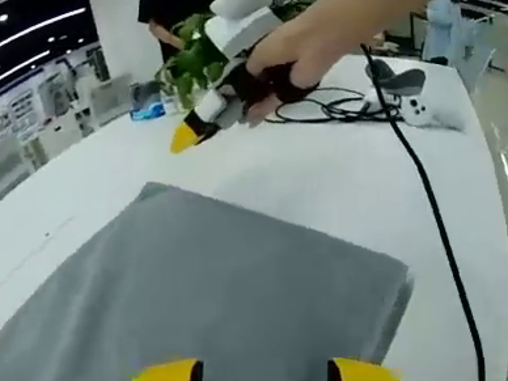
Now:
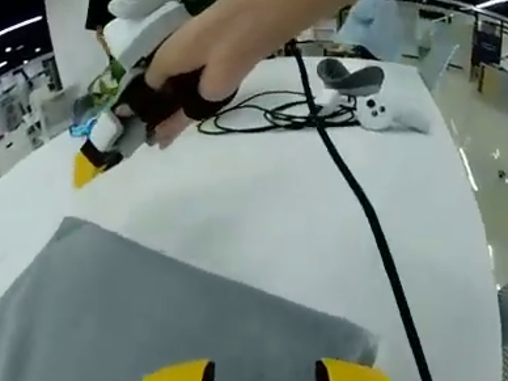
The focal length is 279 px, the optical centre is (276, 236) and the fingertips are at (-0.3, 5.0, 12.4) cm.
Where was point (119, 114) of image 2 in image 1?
[224, 93]
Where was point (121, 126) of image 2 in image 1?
[225, 102]
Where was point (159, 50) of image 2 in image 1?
[258, 44]
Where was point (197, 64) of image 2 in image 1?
[291, 57]
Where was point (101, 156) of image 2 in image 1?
[203, 126]
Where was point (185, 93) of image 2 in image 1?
[276, 82]
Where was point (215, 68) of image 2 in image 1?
[305, 62]
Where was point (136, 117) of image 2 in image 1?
[237, 97]
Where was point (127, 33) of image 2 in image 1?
[227, 29]
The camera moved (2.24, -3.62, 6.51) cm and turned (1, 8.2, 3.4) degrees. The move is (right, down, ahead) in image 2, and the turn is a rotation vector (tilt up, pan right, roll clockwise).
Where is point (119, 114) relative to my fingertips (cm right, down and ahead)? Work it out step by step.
Match in image 1: (224, 93)
Lens distortion: too large to triangulate
Depth ≈ 18.0 cm
Right of the camera ≈ -12.5 cm
Down from the camera ≈ -9.7 cm
From the fingertips = (right, down, depth) − fingertips = (-12.5, -9.7, 18.0) − (-0.3, 5.0, 12.4) = (-12.2, -14.7, 5.6) cm
Would closing now pinch that exact spot? no
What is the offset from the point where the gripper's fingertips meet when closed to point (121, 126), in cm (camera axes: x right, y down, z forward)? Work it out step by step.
Match in image 1: (225, 102)
Lens distortion: too large to triangulate
Depth ≈ 18.3 cm
Right of the camera ≈ -12.3 cm
Down from the camera ≈ -8.7 cm
From the fingertips = (right, down, depth) − fingertips = (-12.3, -8.7, 18.3) − (-0.3, 5.0, 12.4) = (-12.0, -13.7, 5.9) cm
Would closing now pinch that exact spot? no
